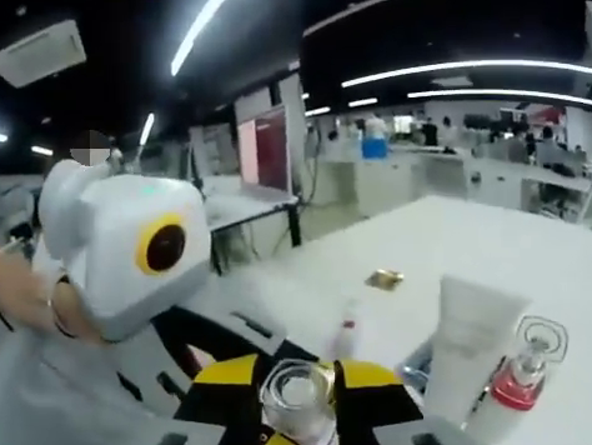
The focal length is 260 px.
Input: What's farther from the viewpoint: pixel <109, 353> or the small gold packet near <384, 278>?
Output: the small gold packet near <384, 278>
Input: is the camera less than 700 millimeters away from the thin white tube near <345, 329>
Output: yes
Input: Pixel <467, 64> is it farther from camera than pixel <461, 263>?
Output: yes
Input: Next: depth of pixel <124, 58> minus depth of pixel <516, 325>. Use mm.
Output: 2164 millimeters
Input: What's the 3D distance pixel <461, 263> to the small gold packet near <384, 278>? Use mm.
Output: 197 millimeters
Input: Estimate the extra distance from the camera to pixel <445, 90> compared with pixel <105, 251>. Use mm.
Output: 3656 millimeters
